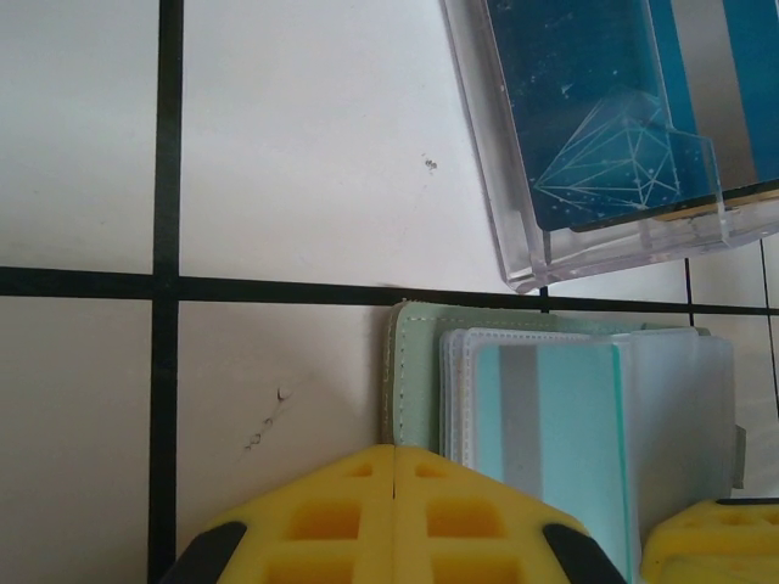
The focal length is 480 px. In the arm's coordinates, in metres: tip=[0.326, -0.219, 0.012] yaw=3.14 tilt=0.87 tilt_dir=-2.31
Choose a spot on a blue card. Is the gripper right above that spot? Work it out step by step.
Blue card: pixel (584, 110)
Going straight down, the gripper lands at: (379, 465)
Offset right in the image ~ 0.041 m
Offset up in the image ~ 0.079 m
Image right, in the arm's axes = (cos(yaw), sin(yaw)) = (cos(3.14), sin(3.14)) = (-1.000, 0.002)
Image up, in the arm's axes = (-sin(yaw), cos(yaw)) = (-0.002, -1.000)
Move = offset right * image right + offset up * image up = 0.041 * (-1.000, 0.002) + 0.079 * (-0.002, -1.000) = (-0.041, -0.079) m
New position = tip + move = (0.326, -0.219) + (-0.041, -0.079) = (0.285, -0.298) m
Distance to move = sqrt((-0.041)**2 + (-0.079)**2) = 0.089 m
Lined up (within 0.02 m)? 0.089 >= 0.02, so no
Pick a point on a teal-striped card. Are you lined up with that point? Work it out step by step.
Teal-striped card: pixel (548, 426)
Going straight down, the gripper lands at: (379, 465)
Offset right in the image ~ 0.038 m
Offset up in the image ~ 0.006 m
Image right, in the arm's axes = (cos(yaw), sin(yaw)) = (cos(3.14), sin(3.14)) = (-1.000, 0.002)
Image up, in the arm's axes = (-sin(yaw), cos(yaw)) = (-0.002, -1.000)
Move = offset right * image right + offset up * image up = 0.038 * (-1.000, 0.002) + 0.006 * (-0.002, -1.000) = (-0.038, -0.006) m
New position = tip + move = (0.326, -0.219) + (-0.038, -0.006) = (0.288, -0.225) m
Distance to move = sqrt((-0.038)**2 + (-0.006)**2) = 0.038 m
Lined up (within 0.02 m)? 0.038 >= 0.02, so no
